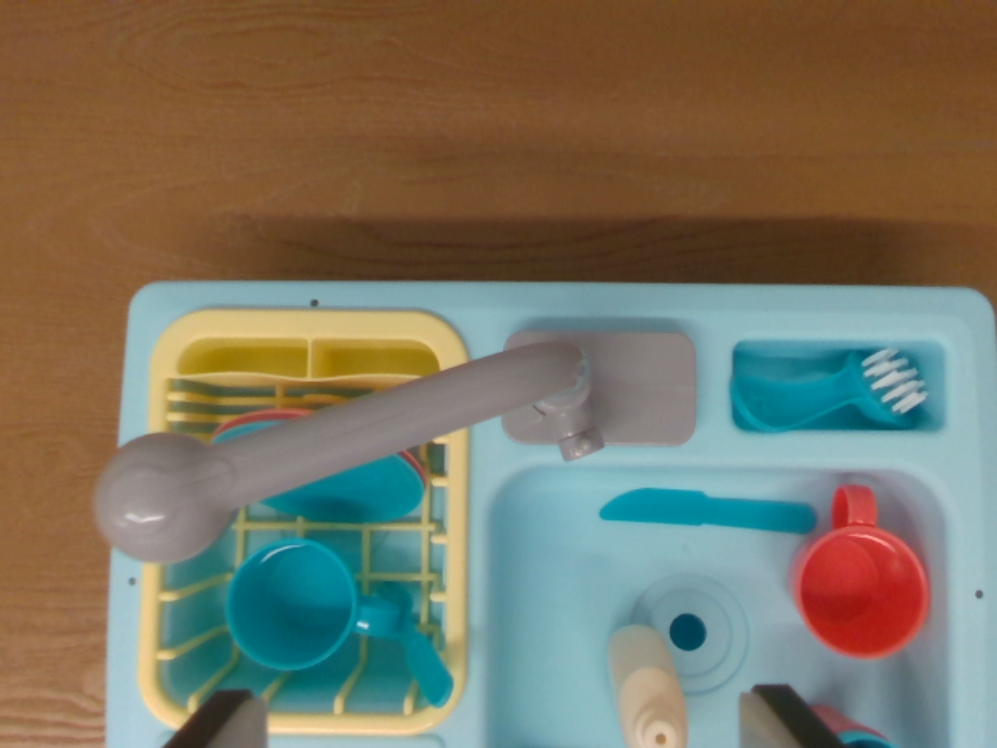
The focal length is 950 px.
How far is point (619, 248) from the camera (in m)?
0.533
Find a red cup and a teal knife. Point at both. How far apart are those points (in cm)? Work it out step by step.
Red cup: pixel (860, 586), depth ≈ 47.2 cm
Teal knife: pixel (709, 511), depth ≈ 48.0 cm
Gap in the image plane ≈ 8.0 cm
Depth gap = 48.0 - 47.2 = 0.8 cm
Straight-line distance = sqrt(gap in the image plane^2 + depth gap^2) = sqrt(8.0^2 + 0.8^2) = 8.0 cm
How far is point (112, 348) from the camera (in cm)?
54.4
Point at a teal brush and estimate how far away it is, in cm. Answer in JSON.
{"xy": [832, 393], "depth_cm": 43.5}
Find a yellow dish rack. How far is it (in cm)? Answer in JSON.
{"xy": [187, 622], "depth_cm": 44.1}
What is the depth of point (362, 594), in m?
0.474
